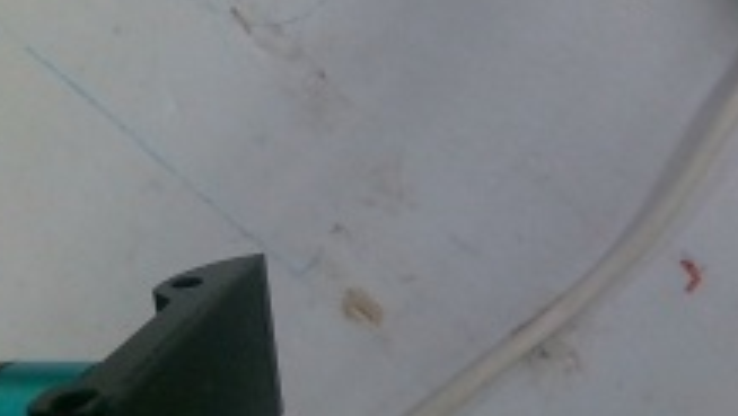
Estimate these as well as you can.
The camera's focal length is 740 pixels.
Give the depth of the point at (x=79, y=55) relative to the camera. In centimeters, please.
28.2 cm.

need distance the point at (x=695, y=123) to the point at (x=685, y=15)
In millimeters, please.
34 mm.

